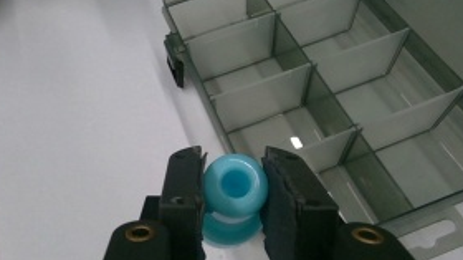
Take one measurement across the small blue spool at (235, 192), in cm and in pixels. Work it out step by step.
Real span ≈ 2.5 cm
Edges: (235, 154), (235, 244)
Apparent span = 244 − 154 = 90 px
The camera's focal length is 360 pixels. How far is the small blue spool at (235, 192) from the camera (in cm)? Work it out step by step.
Depth = focal length × real span / apparent span = 360 × 2.5 / 90 = 10.0 cm
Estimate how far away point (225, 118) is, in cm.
22.5
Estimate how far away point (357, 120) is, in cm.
23.5
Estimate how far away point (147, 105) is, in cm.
26.3
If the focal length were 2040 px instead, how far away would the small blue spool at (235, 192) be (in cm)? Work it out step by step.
Depth = focal length × real span / apparent span = 2040 × 2.5 / 90 = 56.7 cm
